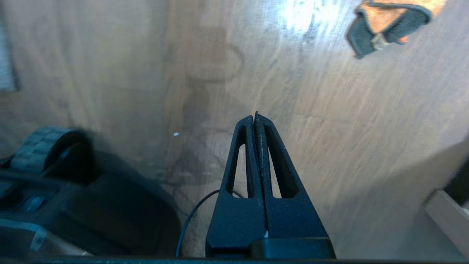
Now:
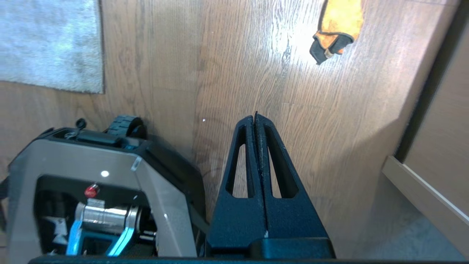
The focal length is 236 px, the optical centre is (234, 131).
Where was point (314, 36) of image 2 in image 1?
[358, 9]
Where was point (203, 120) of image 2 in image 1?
[175, 134]
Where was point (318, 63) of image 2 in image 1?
[357, 57]
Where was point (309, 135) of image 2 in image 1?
[329, 159]
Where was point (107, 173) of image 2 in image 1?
out of view
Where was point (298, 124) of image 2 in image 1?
[315, 144]
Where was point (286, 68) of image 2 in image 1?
[305, 62]
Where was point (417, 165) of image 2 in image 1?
out of view
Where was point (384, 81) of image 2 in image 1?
[455, 88]
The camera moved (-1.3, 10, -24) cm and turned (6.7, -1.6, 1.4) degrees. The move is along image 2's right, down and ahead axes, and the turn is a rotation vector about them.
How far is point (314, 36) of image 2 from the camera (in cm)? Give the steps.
In image 1: (358, 9)
Lens distortion: small
With the camera's turn undone = (358, 9) rotated by (-6.7, 1.6, -1.4) degrees = (357, 38)
Parallax in x = 357 - 314 = 43 px
Pixels from centre = 357 - 234 = 123 px
Depth = (focal length * move right - pixels from centre * move ahead) / parallax = (236 * (-1.3) - 123 * (-24)) / 43 = (-306.8 - (-2952)) / 43 = 2645.2 / 43 = 61.5 cm
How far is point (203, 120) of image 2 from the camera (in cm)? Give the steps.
In image 1: (175, 134)
Lens distortion: small
With the camera's turn undone = (175, 134) rotated by (-6.7, 1.6, -1.4) degrees = (182, 163)
Parallax in y = 163 - 120 = 43 px
Pixels from centre = 163 - 131 = 32 px
Depth = (focal length * move down - pixels from centre * move ahead) / parallax = (236 * 10 - 32 * (-24)) / 43 = (2360 - (-768)) / 43 = 3128 / 43 = 72.7 cm
